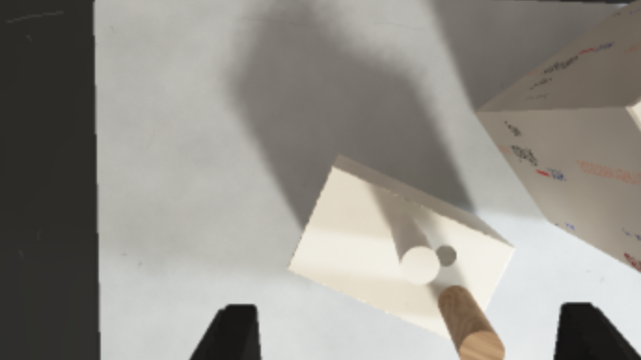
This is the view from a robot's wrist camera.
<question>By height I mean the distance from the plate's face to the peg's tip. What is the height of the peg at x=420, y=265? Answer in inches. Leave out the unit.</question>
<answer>2.4</answer>
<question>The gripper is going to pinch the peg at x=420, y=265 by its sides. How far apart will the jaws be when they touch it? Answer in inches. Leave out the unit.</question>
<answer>0.5</answer>
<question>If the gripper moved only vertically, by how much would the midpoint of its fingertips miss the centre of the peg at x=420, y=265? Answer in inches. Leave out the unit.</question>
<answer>0.4</answer>
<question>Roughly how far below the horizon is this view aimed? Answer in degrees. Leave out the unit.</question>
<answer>83</answer>
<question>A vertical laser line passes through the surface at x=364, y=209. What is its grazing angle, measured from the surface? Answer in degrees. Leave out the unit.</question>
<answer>90</answer>
